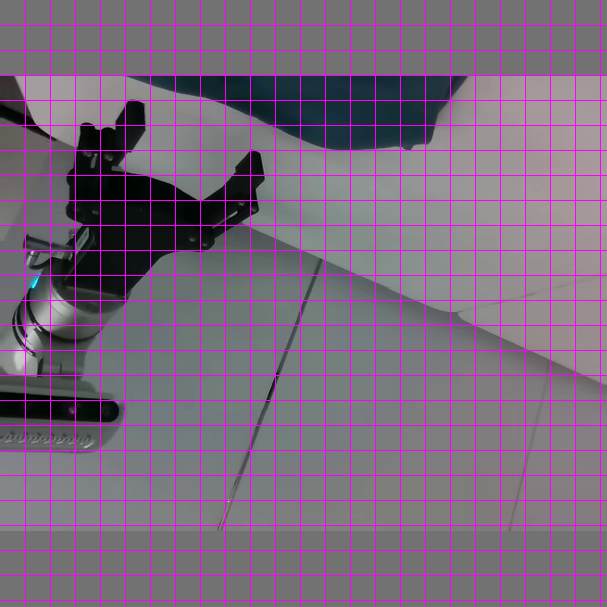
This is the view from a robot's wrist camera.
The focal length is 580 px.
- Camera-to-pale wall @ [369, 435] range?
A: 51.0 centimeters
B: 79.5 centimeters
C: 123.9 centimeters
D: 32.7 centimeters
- B
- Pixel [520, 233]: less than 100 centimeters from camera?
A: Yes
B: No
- A
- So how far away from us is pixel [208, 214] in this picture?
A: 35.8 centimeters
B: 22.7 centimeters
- A
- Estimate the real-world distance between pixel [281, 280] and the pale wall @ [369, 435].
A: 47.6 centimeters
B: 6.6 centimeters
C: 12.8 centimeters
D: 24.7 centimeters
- D
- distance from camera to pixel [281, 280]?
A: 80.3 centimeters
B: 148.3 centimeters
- A
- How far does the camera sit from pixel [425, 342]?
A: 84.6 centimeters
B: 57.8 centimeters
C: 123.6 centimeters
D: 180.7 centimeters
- A
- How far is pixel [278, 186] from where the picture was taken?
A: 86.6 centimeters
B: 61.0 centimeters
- B
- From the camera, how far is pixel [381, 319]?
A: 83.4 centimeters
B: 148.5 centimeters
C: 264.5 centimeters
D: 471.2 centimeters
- A
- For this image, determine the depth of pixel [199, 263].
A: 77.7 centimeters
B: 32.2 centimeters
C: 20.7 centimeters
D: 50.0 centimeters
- A
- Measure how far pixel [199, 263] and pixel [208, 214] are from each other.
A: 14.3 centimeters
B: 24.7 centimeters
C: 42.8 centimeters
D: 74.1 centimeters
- C
